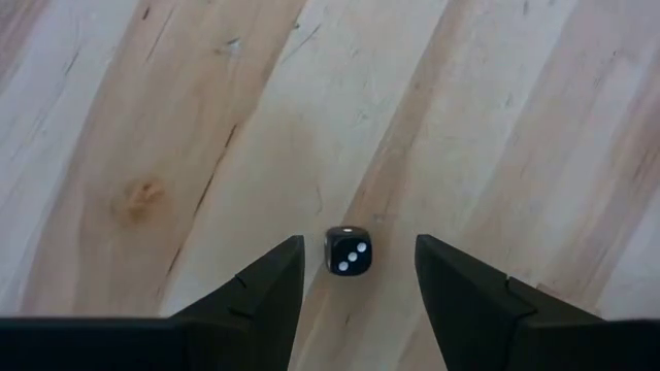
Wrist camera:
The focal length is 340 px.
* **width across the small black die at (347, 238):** 15 millimeters
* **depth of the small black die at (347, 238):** 109 millimeters
